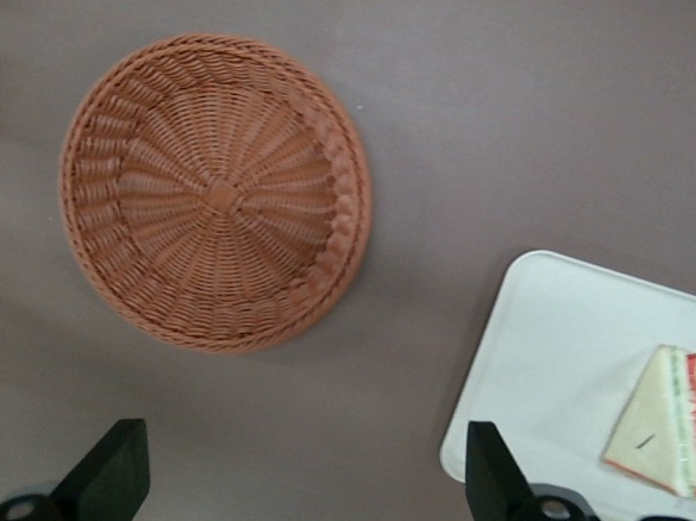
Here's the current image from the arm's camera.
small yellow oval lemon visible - 0
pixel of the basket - (217,197)
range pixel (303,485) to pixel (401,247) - 0.292 meters
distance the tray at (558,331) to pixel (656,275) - 0.110 meters
